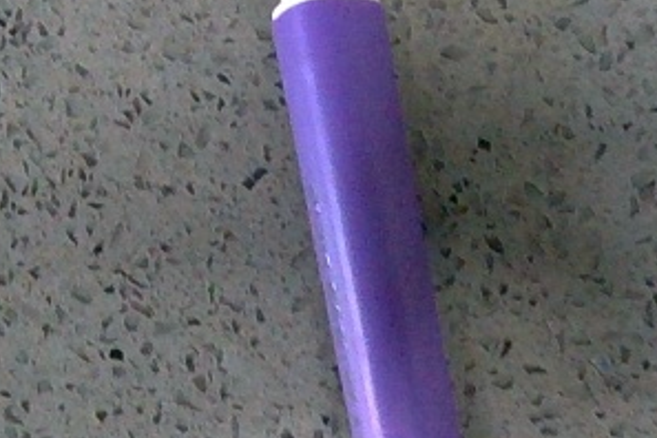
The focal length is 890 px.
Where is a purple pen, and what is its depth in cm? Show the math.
Pixel: (330, 23)
Opposite edges: (348, 411), (453, 392)
Size in pixels = sqrt((453 - 348)^2 + (411 - 392)^2) = 107 px
Real size: about 1.5 cm
Depth = focal length * real size / size in pixels = 890 * 1.5 / 107 = 12.5 cm
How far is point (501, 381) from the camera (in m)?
0.136
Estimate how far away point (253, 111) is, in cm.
13.3
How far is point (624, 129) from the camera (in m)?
0.133
